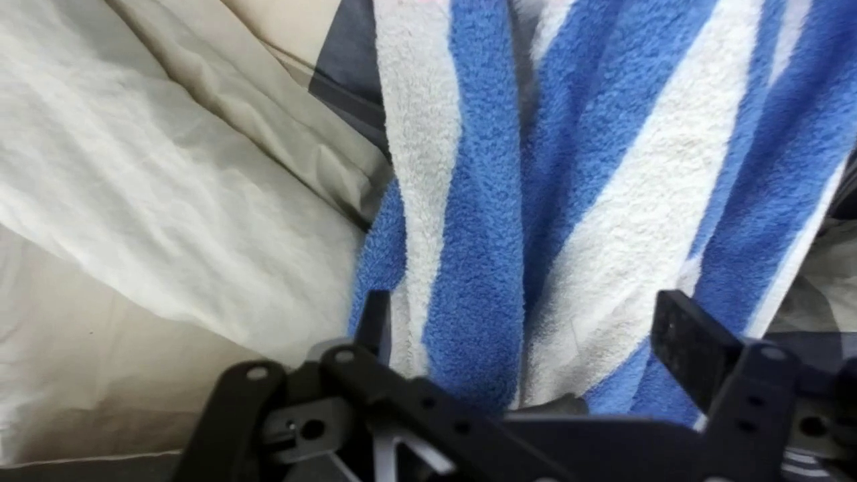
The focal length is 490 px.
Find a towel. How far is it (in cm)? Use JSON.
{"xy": [620, 131], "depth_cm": 21.6}
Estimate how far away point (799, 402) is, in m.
0.111
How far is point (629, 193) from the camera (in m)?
0.230
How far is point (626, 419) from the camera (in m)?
0.097
